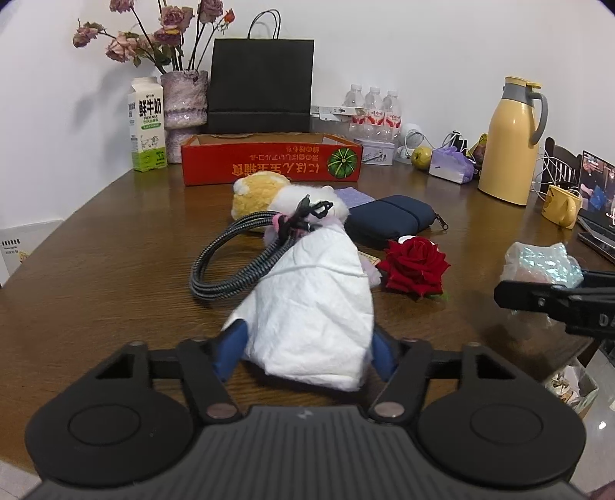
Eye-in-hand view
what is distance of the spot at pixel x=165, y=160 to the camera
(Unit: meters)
0.61 meters

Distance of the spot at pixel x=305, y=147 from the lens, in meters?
0.47 meters

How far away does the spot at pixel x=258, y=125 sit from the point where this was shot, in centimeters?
64 centimeters

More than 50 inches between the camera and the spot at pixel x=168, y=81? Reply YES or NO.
NO

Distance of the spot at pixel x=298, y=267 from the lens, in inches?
5 inches

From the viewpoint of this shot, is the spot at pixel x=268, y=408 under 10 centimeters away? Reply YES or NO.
YES

